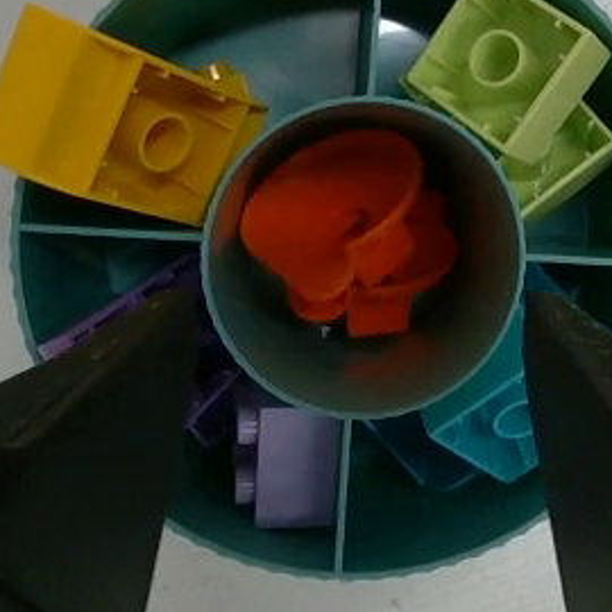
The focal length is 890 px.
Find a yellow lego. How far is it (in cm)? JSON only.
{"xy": [91, 116], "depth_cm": 17.4}
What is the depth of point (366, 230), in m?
0.208
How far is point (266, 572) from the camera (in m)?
0.289
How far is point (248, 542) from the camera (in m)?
0.201
